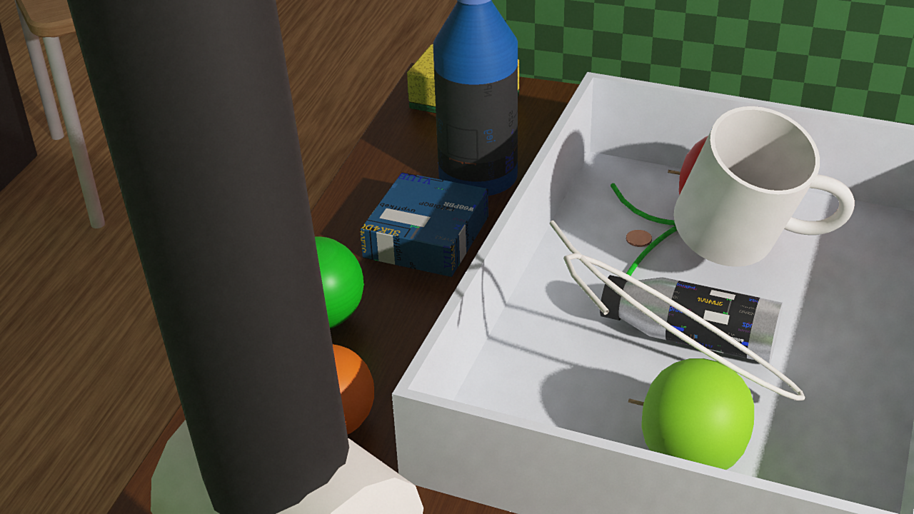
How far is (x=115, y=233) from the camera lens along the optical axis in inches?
99.55

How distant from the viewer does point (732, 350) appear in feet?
2.761

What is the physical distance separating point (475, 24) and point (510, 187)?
0.150 meters

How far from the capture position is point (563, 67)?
1.437 metres

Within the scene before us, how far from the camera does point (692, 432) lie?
72.9cm

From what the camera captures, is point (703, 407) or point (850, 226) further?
point (850, 226)

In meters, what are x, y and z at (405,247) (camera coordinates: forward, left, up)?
(0.938, 0.038, 0.007)

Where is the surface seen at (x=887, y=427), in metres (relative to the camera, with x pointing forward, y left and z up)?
(0.801, -0.275, -0.109)

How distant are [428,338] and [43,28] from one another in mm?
1722

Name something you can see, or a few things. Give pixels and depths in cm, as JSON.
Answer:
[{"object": "coin", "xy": [638, 238], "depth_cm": 96.4}]

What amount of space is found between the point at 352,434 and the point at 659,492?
214 mm

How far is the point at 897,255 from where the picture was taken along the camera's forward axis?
94.1 centimetres

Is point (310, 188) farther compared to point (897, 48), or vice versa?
point (310, 188)

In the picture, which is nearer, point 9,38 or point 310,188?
point 310,188

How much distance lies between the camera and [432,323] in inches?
35.38

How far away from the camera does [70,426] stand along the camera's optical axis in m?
2.100

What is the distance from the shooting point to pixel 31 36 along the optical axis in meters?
2.657

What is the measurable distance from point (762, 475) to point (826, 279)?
0.678 feet
